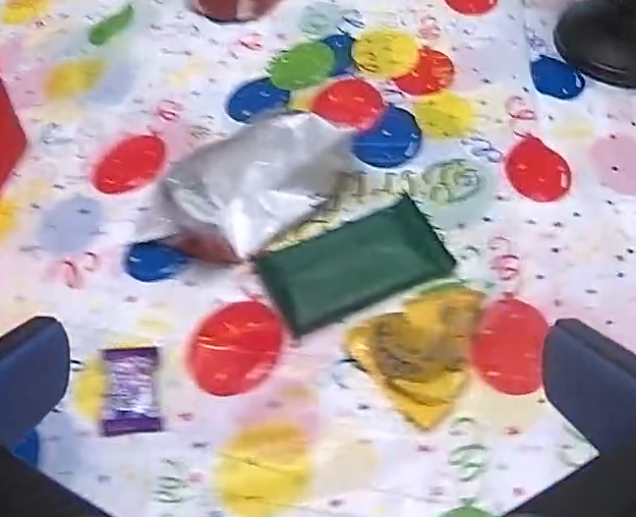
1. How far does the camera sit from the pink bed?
This image doesn't seem to have a pink bed in it.
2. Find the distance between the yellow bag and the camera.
0.303 m
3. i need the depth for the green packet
0.347 m
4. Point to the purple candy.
column 131, row 390
